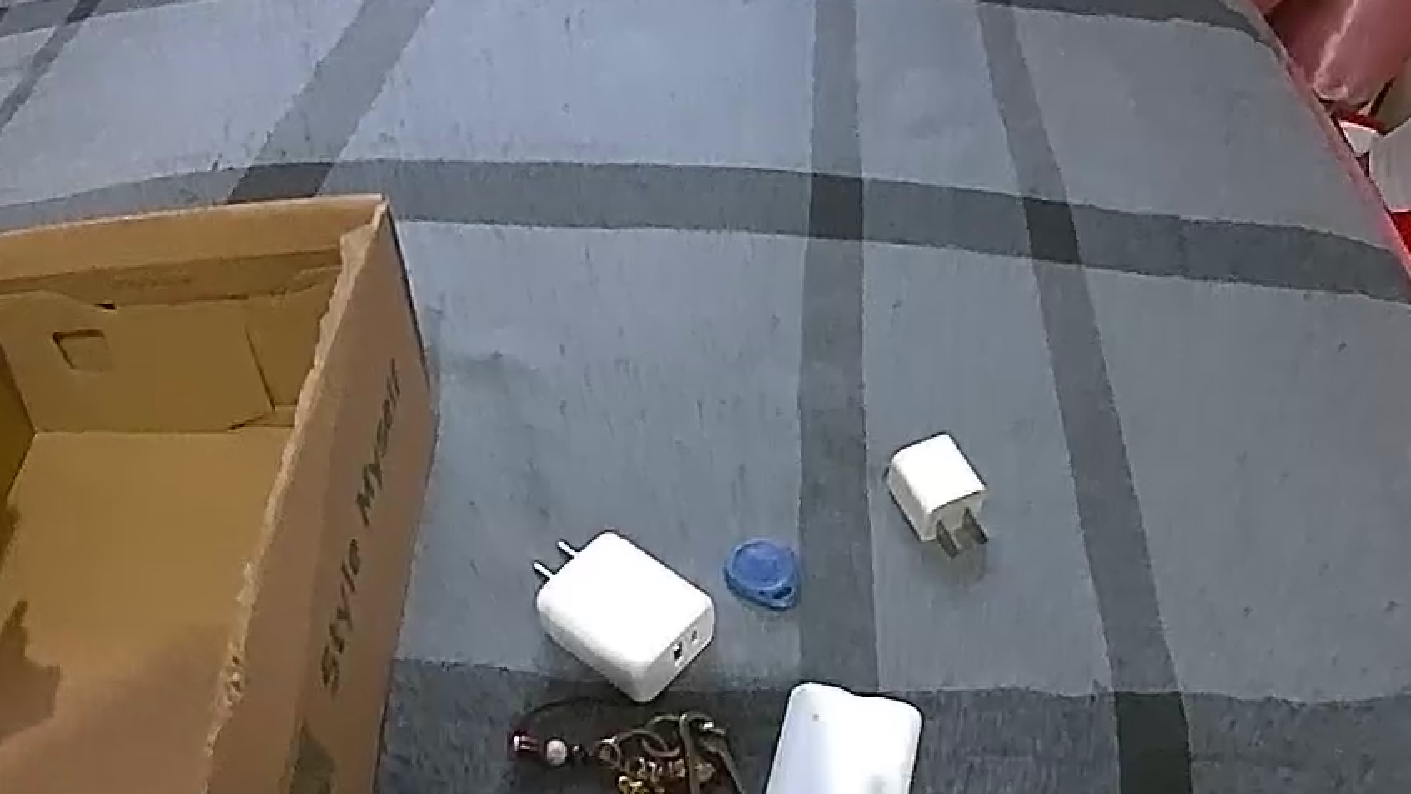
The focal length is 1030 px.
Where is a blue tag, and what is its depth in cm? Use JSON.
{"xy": [761, 576], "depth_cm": 38.2}
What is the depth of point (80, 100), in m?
0.575
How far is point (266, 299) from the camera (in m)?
0.362
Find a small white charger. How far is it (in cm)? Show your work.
Location: (941, 497)
Edges: (907, 445), (973, 544)
Size in the image = sqrt((973 - 907)^2 + (544 - 445)^2) = 119 px
Physical size ≈ 4.7 cm
Distance = focal length * physical size / size in the image = 1030 * 4.7 / 119 = 40.7 cm
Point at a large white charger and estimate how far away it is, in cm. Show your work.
Location: (627, 614)
Edges: (554, 564), (693, 663)
Size in the image = sqrt((693 - 554)^2 + (663 - 564)^2) = 171 px
Physical size ≈ 6.0 cm
Distance = focal length * physical size / size in the image = 1030 * 6.0 / 171 = 36.1 cm
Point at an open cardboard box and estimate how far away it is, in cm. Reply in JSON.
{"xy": [357, 572], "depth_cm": 31.3}
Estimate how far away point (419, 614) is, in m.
0.369
